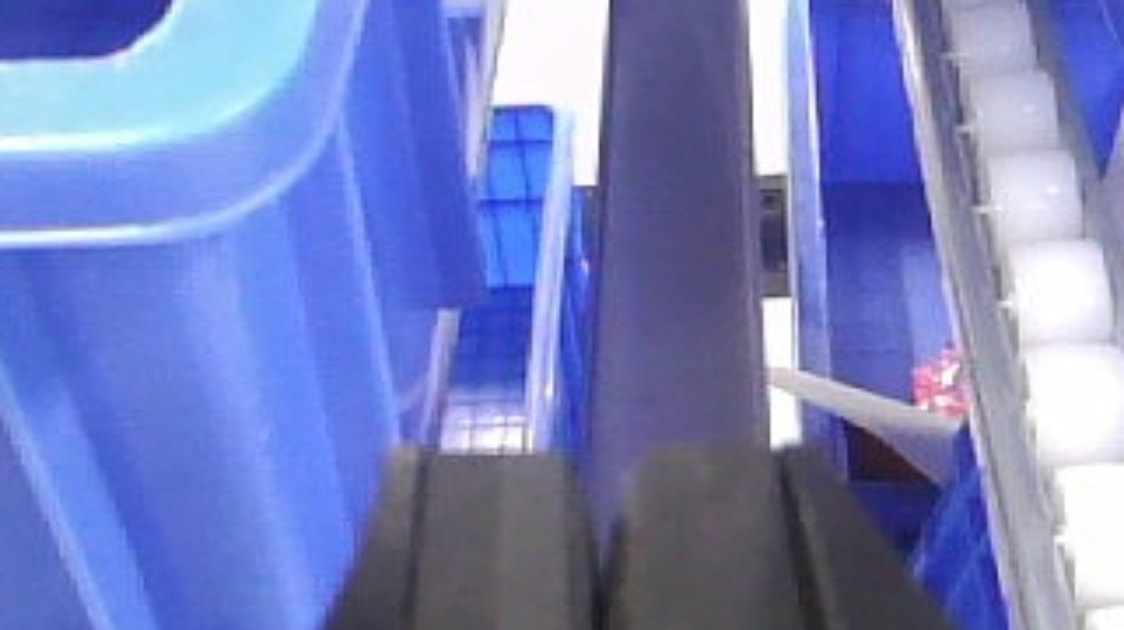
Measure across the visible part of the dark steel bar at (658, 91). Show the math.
Physical span ≈ 3.8 cm
Edge pixels: (604, 91), (751, 91)
Apparent span = 751 - 604 = 147 px
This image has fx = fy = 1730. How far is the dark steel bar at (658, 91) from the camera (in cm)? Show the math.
Depth = focal length * physical span / apparent span = 1730 * 3.8 / 147 = 44.7 cm
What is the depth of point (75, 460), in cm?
23.1
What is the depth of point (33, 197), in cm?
19.2
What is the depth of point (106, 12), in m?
0.550
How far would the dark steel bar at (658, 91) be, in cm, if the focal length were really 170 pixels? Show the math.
Depth = focal length * physical span / apparent span = 170 * 3.8 / 147 = 4.4 cm
